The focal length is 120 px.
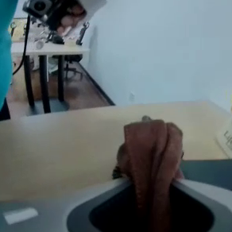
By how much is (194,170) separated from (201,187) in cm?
4.9

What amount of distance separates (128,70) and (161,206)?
144.9 centimetres

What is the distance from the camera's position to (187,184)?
7.2 centimetres

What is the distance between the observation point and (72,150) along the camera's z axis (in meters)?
0.173

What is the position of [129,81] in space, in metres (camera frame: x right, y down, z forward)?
(0.142, -0.405, 1.388)

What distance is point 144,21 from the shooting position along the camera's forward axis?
1.047m

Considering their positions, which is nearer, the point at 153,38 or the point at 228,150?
the point at 228,150

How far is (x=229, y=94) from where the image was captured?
459 mm

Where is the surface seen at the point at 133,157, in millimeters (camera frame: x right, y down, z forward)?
(14, 33, 94)

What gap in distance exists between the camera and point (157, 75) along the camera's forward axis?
96.9cm

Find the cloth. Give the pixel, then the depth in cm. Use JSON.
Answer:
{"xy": [149, 154], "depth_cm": 9.2}

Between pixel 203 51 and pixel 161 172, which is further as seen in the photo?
pixel 203 51

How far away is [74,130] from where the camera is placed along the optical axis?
0.686 ft

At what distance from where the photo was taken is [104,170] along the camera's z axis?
0.149 meters

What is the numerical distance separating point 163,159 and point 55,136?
0.172m

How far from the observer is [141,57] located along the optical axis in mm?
1151

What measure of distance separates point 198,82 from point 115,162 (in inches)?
29.86

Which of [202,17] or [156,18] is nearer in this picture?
[202,17]
